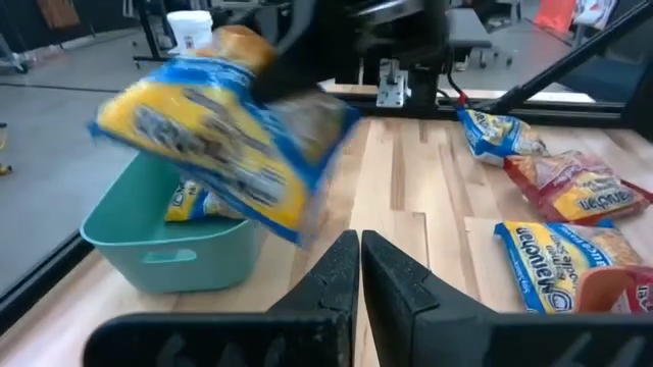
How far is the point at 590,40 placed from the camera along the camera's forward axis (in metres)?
0.507

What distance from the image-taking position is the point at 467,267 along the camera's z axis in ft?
1.069

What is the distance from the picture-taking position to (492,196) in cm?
41.9

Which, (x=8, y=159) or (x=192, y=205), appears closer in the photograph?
(x=192, y=205)

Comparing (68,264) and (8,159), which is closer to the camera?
(68,264)

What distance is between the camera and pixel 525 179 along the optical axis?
1.288ft

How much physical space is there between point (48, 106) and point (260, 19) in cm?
395.8

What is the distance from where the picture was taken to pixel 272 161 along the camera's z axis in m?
0.190

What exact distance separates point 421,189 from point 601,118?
0.389 metres

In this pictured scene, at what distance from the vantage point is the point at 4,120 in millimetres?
2852

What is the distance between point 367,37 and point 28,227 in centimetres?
221.7

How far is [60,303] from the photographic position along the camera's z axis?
0.992 feet

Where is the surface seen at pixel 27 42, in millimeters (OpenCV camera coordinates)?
(-3769, -1799, 4085)

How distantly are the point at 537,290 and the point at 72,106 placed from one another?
3960 mm

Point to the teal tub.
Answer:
(167,240)

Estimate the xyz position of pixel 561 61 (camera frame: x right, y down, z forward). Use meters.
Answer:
(0.375, -0.202, 0.527)

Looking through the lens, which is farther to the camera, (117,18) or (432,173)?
(117,18)

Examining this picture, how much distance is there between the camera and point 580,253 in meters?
0.294
